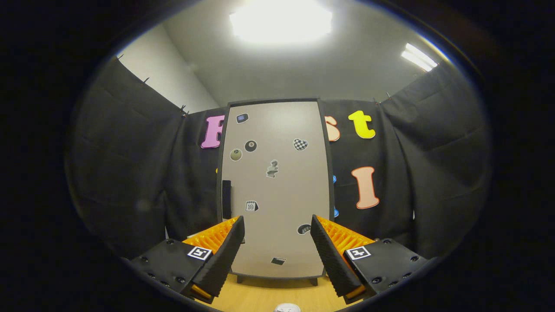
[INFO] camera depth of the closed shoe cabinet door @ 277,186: 17.0 inches.
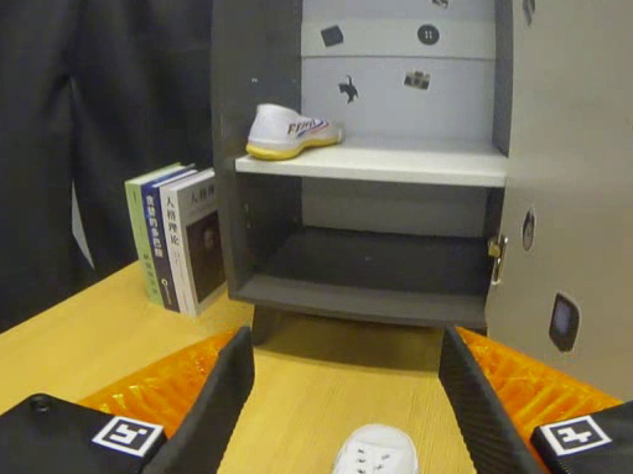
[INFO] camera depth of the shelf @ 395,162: 18.0 inches.
